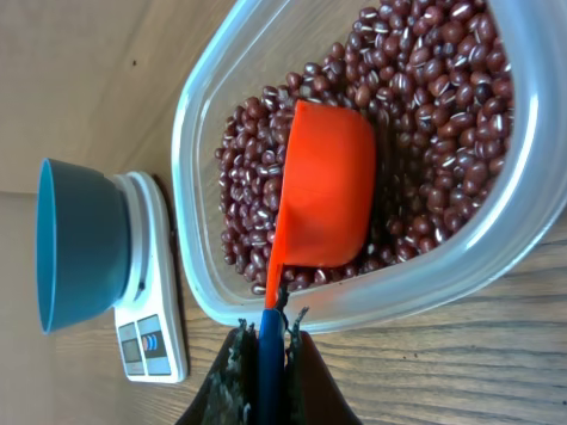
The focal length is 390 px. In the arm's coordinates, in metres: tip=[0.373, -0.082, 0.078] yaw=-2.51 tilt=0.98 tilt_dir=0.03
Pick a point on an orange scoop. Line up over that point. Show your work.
Orange scoop: at (328, 173)
Spot straight below the gripper: (347, 334)
Error right in the picture ~ -0.012 m
Error up in the picture ~ 0.048 m
Picture right, in the arm's axes = (cos(yaw), sin(yaw)) = (cos(-2.51), sin(-2.51)) = (-0.807, -0.590)
Picture up, in the arm's axes = (-sin(yaw), cos(yaw)) = (0.590, -0.807)
Move = error right * picture right + error up * picture up = -0.012 * (-0.807, -0.590) + 0.048 * (0.590, -0.807) = (0.038, -0.032) m
Goal = tip + move = (0.373, -0.082) + (0.038, -0.032) = (0.411, -0.114) m
Distance to move = sqrt(0.038**2 + (-0.032)**2) = 0.050 m
Lined up before moving (within 0.02 m)? 0.050 >= 0.02, so no
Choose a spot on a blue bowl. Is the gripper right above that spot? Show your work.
Blue bowl: at (82, 220)
Spot straight below the gripper: (347, 334)
Error right in the picture ~ -0.282 m
Error up in the picture ~ 0.038 m
Picture right, in the arm's axes = (cos(yaw), sin(yaw)) = (cos(-2.51), sin(-2.51)) = (-0.807, -0.590)
Picture up, in the arm's axes = (-sin(yaw), cos(yaw)) = (0.590, -0.807)
Move = error right * picture right + error up * picture up = -0.282 * (-0.807, -0.590) + 0.038 * (0.590, -0.807) = (0.250, 0.136) m
Goal = tip + move = (0.373, -0.082) + (0.250, 0.136) = (0.623, 0.054) m
Distance to move = sqrt(0.250**2 + 0.136**2) = 0.285 m
Lined up (within 0.02 m)? 0.285 >= 0.02, so no
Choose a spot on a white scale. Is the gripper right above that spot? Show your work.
White scale: at (148, 322)
Spot straight below the gripper: (347, 334)
Error right in the picture ~ -0.301 m
Error up in the picture ~ -0.060 m (measured parallel to the ground, though from here the point appears above the landing spot)
Picture right, in the arm's axes = (cos(yaw), sin(yaw)) = (cos(-2.51), sin(-2.51)) = (-0.807, -0.590)
Picture up, in the arm's axes = (-sin(yaw), cos(yaw)) = (0.590, -0.807)
Move = error right * picture right + error up * picture up = -0.301 * (-0.807, -0.590) + (-0.060) * (0.590, -0.807) = (0.208, 0.226) m
Goal = tip + move = (0.373, -0.082) + (0.208, 0.226) = (0.581, 0.144) m
Distance to move = sqrt(0.208**2 + 0.226**2) = 0.307 m
Lined up (within 0.02 m)? 0.307 >= 0.02, so no
